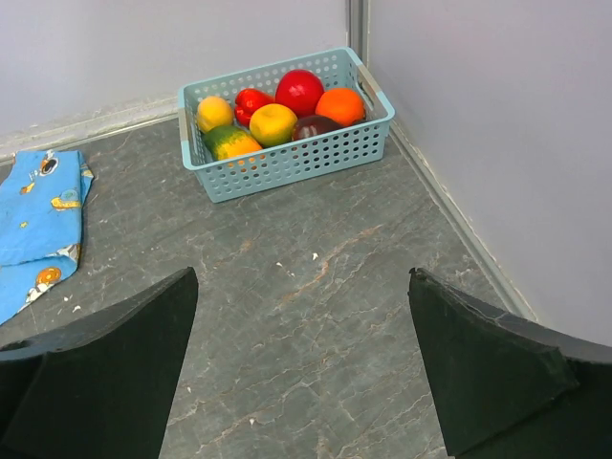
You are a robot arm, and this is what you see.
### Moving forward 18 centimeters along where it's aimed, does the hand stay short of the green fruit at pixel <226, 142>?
Yep

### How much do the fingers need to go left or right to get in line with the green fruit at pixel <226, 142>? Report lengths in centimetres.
11.4 centimeters to the left

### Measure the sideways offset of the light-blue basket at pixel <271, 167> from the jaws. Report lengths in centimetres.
4.6 centimeters to the left

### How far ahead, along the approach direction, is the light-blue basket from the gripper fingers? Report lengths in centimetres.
31.8 centimeters

